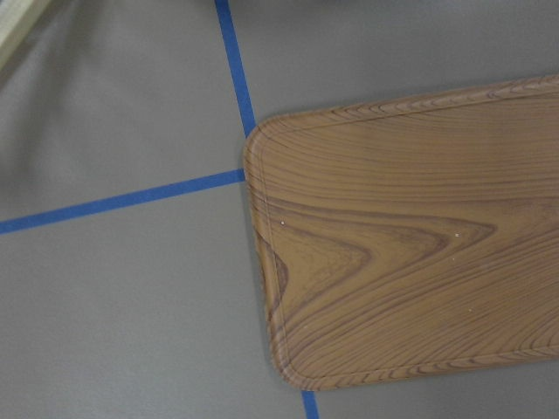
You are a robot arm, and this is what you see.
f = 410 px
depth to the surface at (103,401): 32 cm
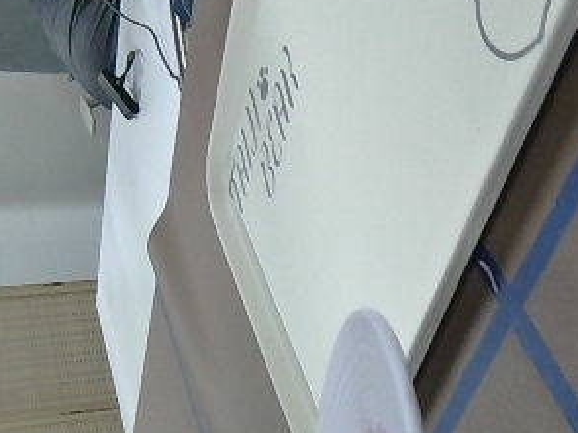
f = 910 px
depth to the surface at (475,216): 30 cm
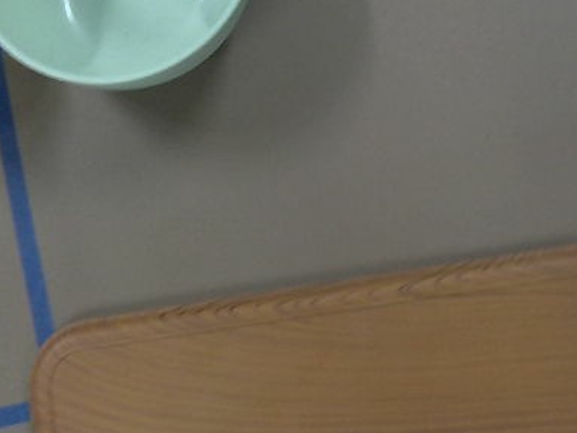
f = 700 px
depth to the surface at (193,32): 36 cm
